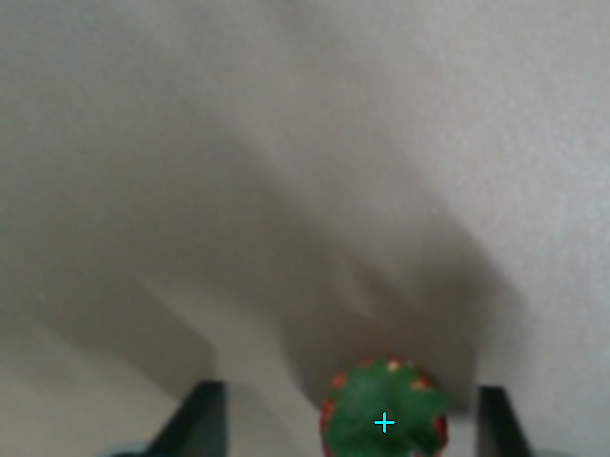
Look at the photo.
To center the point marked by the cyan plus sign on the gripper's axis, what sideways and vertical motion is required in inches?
0.4 inches to the right, then 0.4 inches up.
